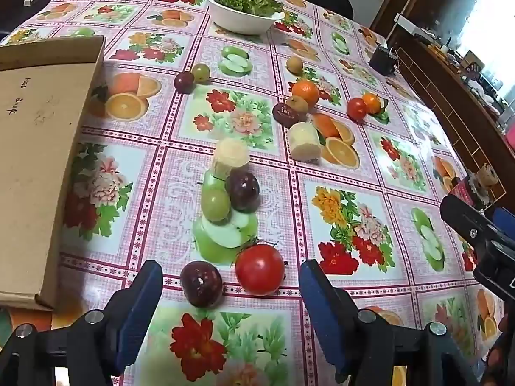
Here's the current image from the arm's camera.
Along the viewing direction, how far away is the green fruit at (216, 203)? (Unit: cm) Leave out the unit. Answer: 18.7
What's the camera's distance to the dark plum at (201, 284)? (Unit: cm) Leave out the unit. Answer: 14.4
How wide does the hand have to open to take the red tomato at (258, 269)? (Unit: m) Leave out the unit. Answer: 0.031
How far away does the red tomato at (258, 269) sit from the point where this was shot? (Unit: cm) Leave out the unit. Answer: 15.4
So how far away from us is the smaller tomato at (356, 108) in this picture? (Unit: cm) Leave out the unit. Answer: 32.2
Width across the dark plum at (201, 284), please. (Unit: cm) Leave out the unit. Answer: 2.4
